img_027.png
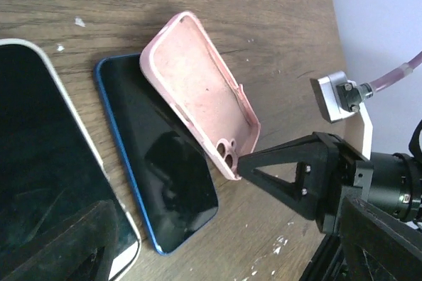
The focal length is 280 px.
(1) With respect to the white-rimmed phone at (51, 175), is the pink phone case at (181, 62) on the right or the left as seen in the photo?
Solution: Right
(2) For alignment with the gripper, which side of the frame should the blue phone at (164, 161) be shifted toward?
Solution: Right
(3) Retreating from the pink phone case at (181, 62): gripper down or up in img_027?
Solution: Down
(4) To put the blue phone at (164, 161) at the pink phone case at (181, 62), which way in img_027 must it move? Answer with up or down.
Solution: Up
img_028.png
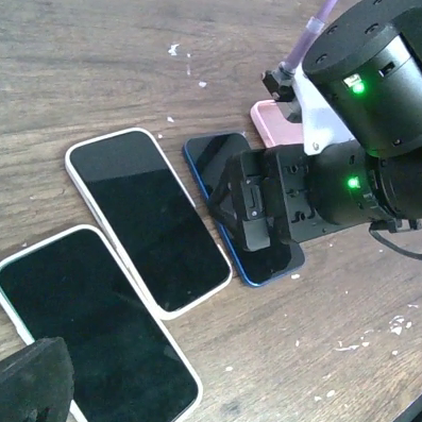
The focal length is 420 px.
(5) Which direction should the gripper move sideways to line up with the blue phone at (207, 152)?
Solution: Left
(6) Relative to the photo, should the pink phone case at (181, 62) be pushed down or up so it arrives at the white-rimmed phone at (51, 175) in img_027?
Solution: Down
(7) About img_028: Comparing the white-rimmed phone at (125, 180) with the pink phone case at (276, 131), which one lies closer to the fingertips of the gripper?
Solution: The white-rimmed phone
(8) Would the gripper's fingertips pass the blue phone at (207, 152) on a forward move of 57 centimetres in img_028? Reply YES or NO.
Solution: YES
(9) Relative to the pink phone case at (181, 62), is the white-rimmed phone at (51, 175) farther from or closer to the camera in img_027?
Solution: Closer
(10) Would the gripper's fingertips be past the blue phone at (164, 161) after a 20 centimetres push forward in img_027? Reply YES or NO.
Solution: YES
